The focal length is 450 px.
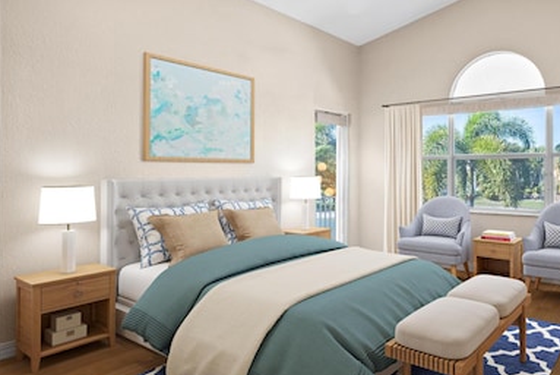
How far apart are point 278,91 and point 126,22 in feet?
5.90

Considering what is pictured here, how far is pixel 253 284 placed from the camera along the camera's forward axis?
278 cm

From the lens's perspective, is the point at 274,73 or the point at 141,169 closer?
the point at 141,169

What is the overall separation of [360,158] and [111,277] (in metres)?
3.87

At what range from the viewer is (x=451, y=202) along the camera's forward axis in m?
5.17

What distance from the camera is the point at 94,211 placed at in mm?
3303

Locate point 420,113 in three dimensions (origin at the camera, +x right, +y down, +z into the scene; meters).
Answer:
(1.83, -0.96, 5.61)

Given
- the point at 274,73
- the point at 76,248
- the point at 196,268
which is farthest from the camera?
the point at 274,73

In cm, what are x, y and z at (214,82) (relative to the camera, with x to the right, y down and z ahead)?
(-61, -102, 447)

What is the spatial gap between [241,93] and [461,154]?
284cm

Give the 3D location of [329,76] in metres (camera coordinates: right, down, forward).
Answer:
(0.67, -1.45, 5.81)

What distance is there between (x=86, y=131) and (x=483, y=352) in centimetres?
316

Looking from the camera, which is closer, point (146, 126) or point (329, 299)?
point (329, 299)

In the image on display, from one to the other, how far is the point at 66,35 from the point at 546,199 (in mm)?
4889

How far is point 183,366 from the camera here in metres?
2.66

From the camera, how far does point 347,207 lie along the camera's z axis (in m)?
6.18

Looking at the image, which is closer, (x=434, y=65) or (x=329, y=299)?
(x=329, y=299)

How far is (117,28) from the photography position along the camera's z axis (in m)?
3.82

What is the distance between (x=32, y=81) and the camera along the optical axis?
3.40 meters

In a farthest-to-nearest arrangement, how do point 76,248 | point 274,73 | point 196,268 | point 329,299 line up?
point 274,73 → point 76,248 → point 196,268 → point 329,299

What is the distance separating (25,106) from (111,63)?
0.72m

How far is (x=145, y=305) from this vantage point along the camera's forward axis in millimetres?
3095

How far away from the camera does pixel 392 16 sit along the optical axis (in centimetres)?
545
